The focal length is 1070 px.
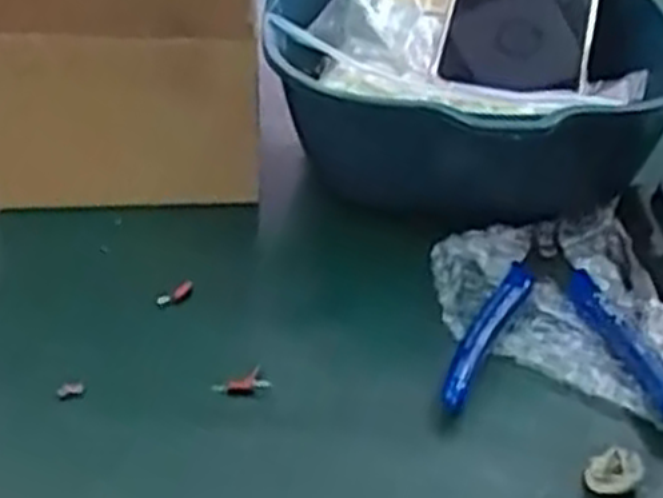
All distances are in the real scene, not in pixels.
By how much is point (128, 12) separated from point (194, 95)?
0.046m

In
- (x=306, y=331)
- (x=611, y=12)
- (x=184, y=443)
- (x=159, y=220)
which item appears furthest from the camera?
(x=611, y=12)

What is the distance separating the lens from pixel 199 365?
16.25 inches

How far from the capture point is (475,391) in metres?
0.406

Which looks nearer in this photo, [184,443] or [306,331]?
[184,443]

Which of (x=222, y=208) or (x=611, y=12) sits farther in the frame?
(x=611, y=12)

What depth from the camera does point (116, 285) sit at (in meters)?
0.454

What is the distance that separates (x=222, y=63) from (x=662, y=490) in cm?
24.7

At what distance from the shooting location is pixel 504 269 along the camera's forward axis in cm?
45.5

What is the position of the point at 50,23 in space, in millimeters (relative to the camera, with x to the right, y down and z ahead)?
(-118, -95, 457)

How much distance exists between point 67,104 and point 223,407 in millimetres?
173

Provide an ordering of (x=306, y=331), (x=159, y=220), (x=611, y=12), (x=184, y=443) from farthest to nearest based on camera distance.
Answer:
(x=611, y=12) → (x=159, y=220) → (x=306, y=331) → (x=184, y=443)

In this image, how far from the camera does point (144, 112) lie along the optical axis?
48.7cm

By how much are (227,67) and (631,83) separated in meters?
0.205

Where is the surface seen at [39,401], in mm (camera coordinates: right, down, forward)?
(-107, 56, 402)

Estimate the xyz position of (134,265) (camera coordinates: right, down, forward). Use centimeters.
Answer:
(-8.4, 0.7, 46.4)

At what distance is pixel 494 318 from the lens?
42.2cm

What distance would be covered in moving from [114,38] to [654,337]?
25.7cm

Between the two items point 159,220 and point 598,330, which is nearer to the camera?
point 598,330

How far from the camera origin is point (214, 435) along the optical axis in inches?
15.50

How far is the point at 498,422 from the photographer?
0.392 meters

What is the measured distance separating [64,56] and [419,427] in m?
0.226

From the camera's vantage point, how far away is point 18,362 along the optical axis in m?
0.419
